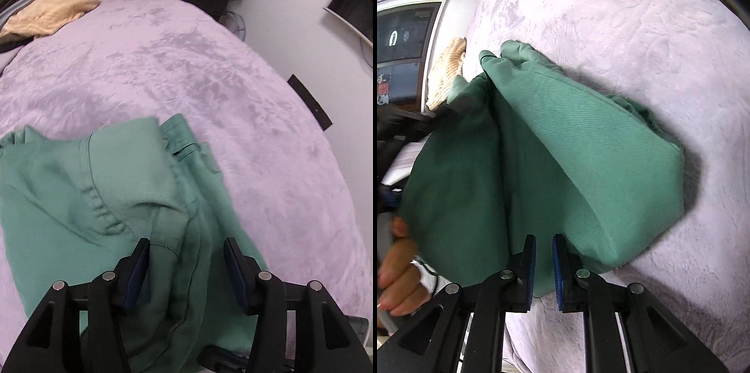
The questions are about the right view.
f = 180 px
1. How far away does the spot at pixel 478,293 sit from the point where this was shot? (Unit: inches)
2.5
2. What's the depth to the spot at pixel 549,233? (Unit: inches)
4.8
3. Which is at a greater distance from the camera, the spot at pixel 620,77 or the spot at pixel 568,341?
spot at pixel 568,341
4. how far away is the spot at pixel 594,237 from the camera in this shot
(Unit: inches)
3.9
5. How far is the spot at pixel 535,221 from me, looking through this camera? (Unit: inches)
5.1
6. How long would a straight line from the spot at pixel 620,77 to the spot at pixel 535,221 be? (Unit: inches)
4.5
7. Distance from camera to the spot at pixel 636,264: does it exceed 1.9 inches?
yes
